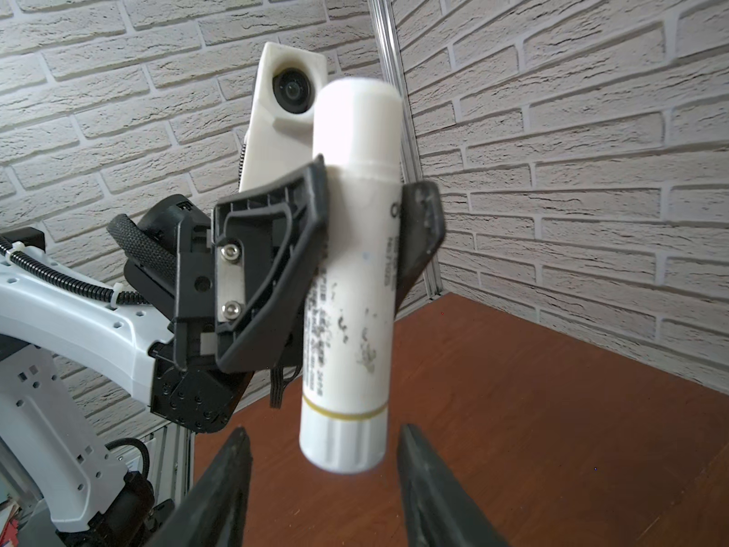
**to reach the white stick at (344, 354) the gripper should move how much each direction in its frame
I need it in cm. Number only. Count right and up and forward as positive.**
(0.6, 3.5, -0.3)

